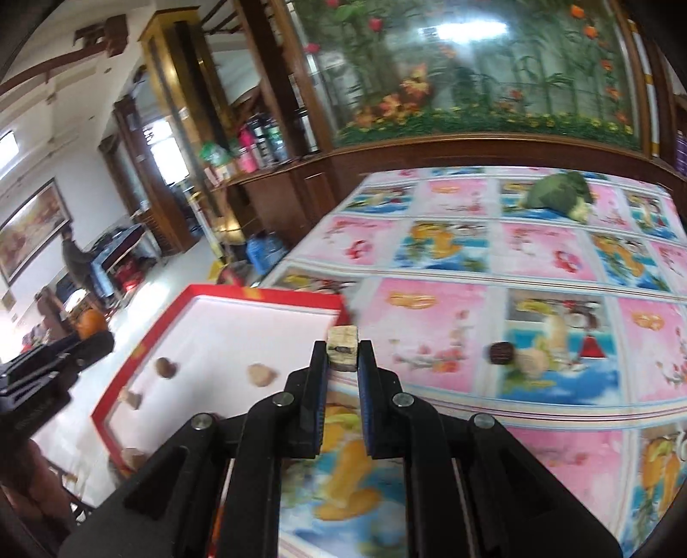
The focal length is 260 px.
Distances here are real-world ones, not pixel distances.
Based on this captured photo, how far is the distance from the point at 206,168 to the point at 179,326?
1.827 m

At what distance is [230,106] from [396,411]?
7.963 feet

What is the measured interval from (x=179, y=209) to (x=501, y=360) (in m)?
3.985

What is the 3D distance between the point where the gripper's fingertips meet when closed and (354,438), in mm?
92

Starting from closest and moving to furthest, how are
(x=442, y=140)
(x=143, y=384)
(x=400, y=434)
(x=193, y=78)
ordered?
(x=400, y=434) < (x=143, y=384) < (x=442, y=140) < (x=193, y=78)

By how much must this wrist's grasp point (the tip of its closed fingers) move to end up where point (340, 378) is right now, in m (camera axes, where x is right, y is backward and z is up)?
(-0.001, -0.093, -0.048)

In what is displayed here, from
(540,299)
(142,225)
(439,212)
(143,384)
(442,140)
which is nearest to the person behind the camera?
(540,299)

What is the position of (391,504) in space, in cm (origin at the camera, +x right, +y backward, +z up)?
(3.4, -12.5, -14.5)

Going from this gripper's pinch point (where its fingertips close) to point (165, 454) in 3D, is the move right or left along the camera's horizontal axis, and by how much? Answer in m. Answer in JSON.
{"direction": "left", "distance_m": 0.045}

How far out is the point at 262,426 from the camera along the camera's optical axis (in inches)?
2.39

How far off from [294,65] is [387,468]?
1651mm

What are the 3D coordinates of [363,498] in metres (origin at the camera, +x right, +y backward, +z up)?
(0.015, -0.134, -0.145)

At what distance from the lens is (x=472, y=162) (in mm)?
1018

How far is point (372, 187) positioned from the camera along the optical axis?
561mm

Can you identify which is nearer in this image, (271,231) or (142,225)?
(271,231)

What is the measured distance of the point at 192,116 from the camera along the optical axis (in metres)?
1.481

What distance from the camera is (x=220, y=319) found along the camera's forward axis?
31.6 centimetres

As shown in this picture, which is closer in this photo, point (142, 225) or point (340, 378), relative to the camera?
point (340, 378)

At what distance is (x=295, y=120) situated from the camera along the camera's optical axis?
53.91 inches

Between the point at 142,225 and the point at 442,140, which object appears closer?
the point at 442,140

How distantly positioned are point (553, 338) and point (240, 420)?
245mm

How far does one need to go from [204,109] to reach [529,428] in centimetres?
236.8

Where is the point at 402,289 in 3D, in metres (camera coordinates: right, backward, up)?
(0.069, -0.290, -0.007)

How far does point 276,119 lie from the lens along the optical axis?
4.355ft

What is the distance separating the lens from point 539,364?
16.5 cm

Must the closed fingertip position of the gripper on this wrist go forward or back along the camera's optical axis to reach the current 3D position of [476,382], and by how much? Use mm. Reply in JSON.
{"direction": "forward", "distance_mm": 49}

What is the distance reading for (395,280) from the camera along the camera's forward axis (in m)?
0.306
